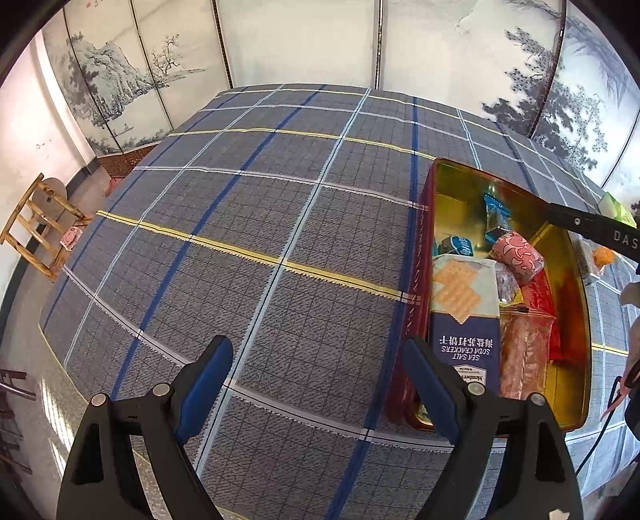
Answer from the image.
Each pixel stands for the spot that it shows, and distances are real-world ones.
Prompt: Measure the spot at [206, 361] to the spot at [137, 124], straight line. Roughly is fine. Spell it out.
Response: One thousand five hundred millimetres

Prompt: Give me the depth of the spot at [455, 183]. Roughly is fine. Spell it out.
Response: Two hundred twenty-four millimetres

Prompt: How far does the camera sit from the spot at [437, 173]? Roughly is fine. Spell it out.
Response: Two hundred twenty-one millimetres

Prompt: what is distance of the spot at [137, 124] to the camera
Roughly is fine. Spell it out.
Response: Eight hundred ninety-one millimetres

